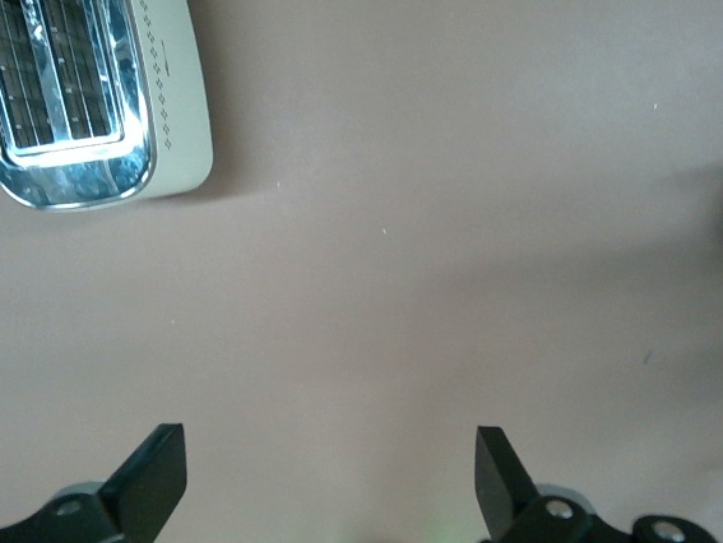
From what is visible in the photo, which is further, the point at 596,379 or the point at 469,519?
the point at 469,519

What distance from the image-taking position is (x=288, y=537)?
27.78 inches

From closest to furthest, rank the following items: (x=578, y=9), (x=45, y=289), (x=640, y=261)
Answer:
1. (x=578, y=9)
2. (x=640, y=261)
3. (x=45, y=289)

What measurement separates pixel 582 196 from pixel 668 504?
0.445m

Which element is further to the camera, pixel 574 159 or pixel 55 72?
pixel 574 159

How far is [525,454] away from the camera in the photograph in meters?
0.664

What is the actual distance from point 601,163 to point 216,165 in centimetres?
45.9

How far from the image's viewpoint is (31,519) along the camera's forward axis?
0.109 m

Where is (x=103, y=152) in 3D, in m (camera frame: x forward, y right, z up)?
(0.428, -0.225, 0.104)

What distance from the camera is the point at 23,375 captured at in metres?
0.668

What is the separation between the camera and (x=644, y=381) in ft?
2.084

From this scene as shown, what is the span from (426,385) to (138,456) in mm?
547

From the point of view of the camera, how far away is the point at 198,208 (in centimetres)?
61.0

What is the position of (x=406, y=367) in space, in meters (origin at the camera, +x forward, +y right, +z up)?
(0.644, 0.058, -0.125)

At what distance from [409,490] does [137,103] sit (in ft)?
1.897

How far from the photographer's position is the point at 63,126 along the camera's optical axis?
1.426 ft

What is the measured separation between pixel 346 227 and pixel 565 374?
340 millimetres

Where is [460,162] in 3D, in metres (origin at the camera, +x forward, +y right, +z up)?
(0.585, 0.118, 0.129)

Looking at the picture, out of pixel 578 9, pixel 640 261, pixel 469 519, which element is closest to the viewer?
pixel 578 9

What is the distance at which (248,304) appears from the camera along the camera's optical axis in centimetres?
63.4

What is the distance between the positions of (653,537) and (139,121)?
0.447 m

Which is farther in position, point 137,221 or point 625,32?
point 137,221

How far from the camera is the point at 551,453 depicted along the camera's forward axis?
662 mm
